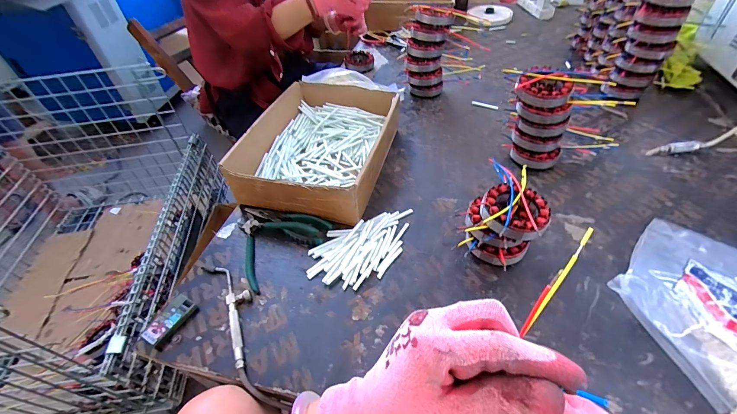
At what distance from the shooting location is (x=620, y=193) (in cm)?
57.1

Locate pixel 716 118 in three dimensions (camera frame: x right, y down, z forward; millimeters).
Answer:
(729, -185, 683)

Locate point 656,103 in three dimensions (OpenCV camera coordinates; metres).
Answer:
(0.671, -0.241, 0.761)

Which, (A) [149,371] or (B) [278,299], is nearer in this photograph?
(B) [278,299]

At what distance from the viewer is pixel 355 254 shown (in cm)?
49.2

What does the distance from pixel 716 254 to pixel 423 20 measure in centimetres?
67.0

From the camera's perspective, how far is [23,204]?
1.189 meters

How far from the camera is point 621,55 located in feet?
2.386

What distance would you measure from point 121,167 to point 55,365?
3.539 feet

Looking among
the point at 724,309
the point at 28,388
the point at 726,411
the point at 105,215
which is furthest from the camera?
the point at 105,215

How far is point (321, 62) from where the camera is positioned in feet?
3.964

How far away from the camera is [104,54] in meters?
1.465

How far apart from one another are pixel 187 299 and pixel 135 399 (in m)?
0.519

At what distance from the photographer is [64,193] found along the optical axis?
1.272 metres

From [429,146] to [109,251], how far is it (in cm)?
116.8

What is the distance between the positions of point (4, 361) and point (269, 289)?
50.7 centimetres

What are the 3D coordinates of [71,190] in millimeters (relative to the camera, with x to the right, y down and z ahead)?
(-1186, -66, 1303)

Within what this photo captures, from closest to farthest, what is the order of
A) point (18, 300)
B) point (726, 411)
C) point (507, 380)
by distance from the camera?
point (507, 380), point (726, 411), point (18, 300)

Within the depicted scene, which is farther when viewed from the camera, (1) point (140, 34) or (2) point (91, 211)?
(2) point (91, 211)

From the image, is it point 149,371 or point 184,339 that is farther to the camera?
point 149,371

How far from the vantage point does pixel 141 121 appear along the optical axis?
56.48 inches

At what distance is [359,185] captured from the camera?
49.1cm

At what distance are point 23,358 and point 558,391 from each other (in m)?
0.803
